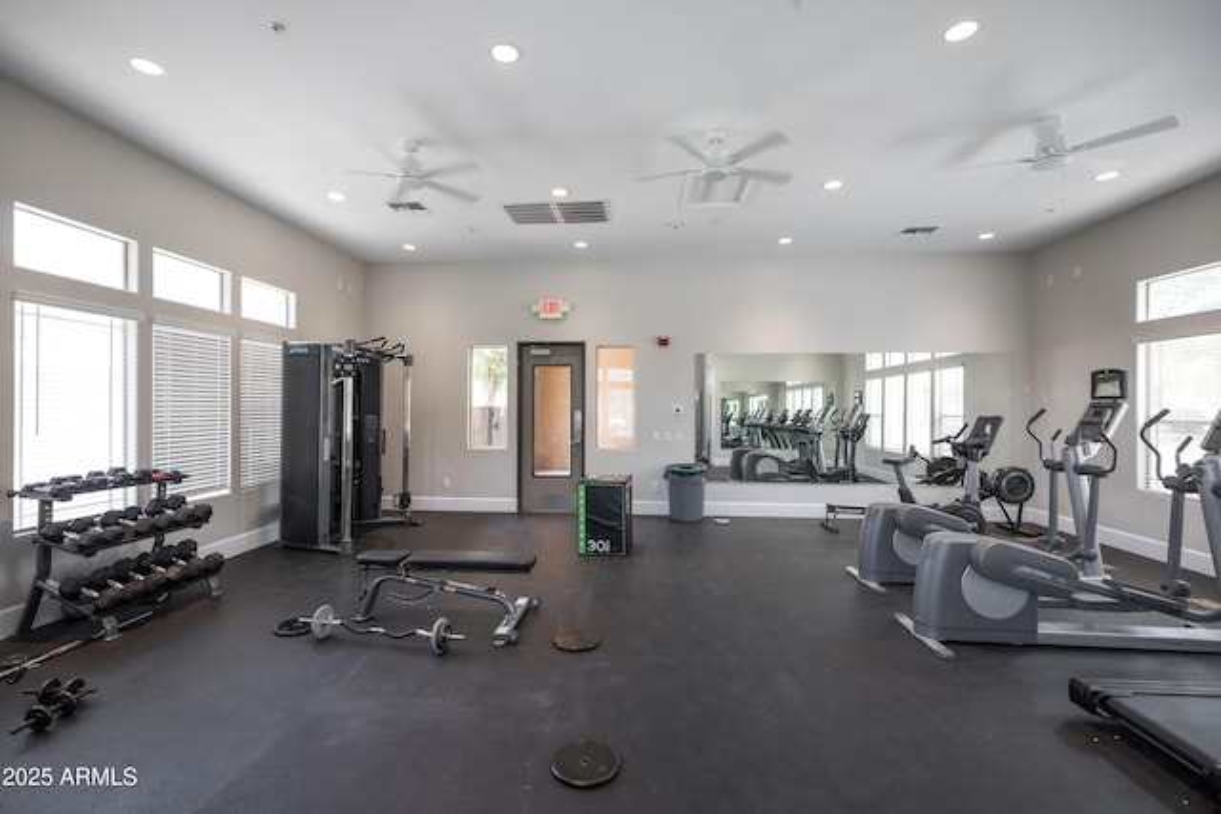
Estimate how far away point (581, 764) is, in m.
1.979
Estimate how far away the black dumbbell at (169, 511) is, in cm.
355.2
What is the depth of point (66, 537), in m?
3.064
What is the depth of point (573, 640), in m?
3.045
